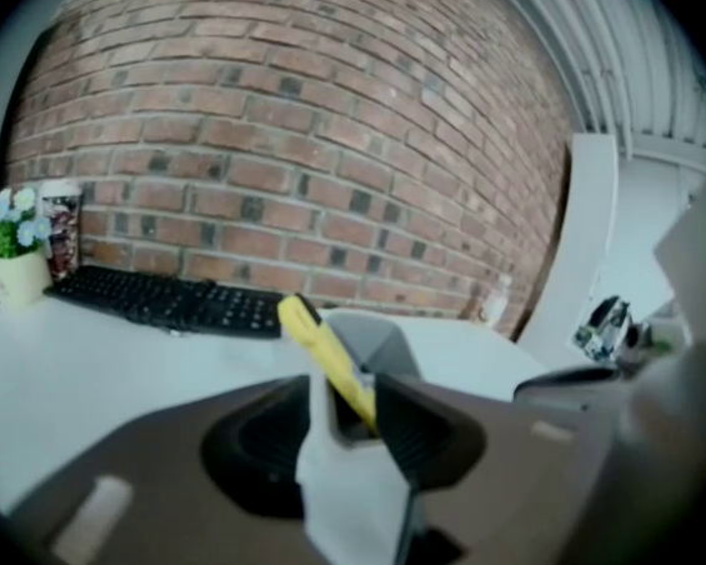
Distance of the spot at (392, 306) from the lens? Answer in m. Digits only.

0.468

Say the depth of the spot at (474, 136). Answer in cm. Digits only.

38.1

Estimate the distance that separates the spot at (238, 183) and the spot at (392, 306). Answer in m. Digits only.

0.423

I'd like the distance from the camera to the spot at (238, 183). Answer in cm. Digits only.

25.6

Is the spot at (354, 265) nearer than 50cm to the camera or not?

yes

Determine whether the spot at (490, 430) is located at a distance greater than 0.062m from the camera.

no

